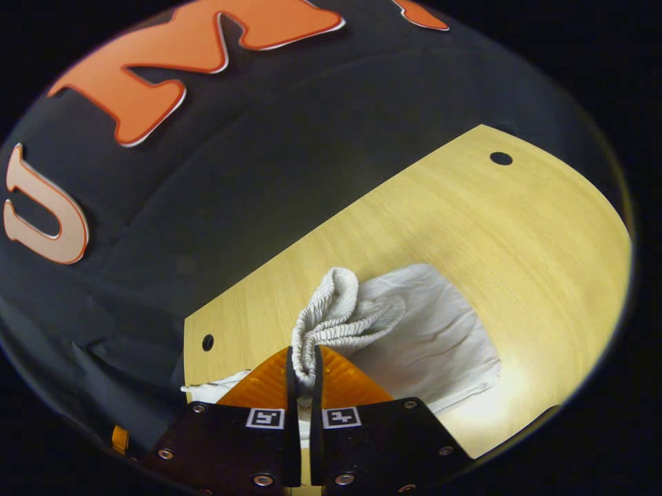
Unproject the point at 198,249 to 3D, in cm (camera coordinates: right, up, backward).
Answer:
(-30.0, -0.3, -44.0)

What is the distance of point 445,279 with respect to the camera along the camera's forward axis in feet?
1.074

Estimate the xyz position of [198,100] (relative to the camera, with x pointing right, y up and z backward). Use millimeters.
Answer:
(-191, 266, -222)

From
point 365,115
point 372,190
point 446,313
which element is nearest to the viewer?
point 446,313

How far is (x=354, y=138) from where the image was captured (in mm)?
391

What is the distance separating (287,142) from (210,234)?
272 mm

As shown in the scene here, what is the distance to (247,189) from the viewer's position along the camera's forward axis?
0.386 metres

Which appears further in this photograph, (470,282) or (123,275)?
(123,275)

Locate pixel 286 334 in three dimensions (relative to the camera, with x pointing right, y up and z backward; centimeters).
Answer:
(-8.7, -20.3, -41.6)

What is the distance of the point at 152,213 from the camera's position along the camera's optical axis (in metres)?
0.324

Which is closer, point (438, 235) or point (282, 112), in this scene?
point (282, 112)

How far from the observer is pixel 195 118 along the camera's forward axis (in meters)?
0.243

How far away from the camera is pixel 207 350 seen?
48.9 centimetres

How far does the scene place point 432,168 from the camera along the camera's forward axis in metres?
0.509

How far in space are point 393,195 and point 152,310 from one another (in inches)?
31.57

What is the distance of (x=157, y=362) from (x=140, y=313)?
0.986ft

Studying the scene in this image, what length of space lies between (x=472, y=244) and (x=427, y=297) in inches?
5.96

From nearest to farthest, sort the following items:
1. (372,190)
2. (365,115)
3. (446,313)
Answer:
(446,313) → (365,115) → (372,190)

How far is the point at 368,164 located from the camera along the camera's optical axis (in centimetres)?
45.8

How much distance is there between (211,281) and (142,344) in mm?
449

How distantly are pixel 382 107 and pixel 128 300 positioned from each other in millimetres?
871

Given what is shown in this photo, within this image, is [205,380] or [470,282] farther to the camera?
[205,380]

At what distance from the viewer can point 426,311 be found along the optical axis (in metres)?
0.296
